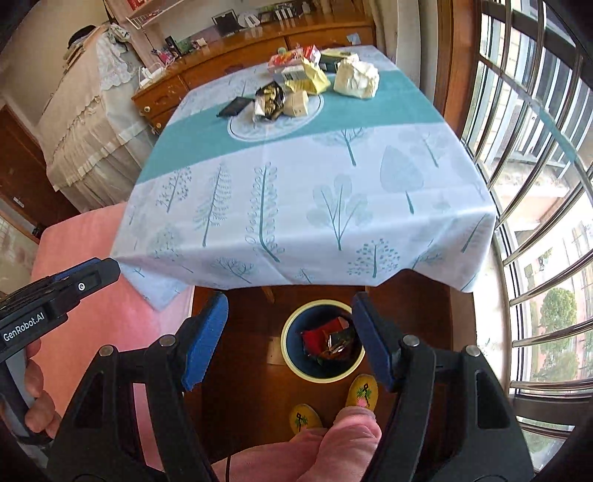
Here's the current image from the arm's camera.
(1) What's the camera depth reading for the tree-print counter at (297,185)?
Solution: approximately 0.305 m
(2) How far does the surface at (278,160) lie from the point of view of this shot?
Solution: approximately 0.339 m
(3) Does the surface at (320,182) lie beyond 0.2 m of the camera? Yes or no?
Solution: yes
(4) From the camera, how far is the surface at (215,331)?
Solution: approximately 0.095 m
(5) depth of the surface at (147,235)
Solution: approximately 0.349 m
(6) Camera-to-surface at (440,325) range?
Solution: approximately 0.700 m
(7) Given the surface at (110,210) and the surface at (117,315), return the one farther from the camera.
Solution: the surface at (110,210)
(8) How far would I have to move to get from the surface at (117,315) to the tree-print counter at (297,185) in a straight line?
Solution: approximately 0.580 m
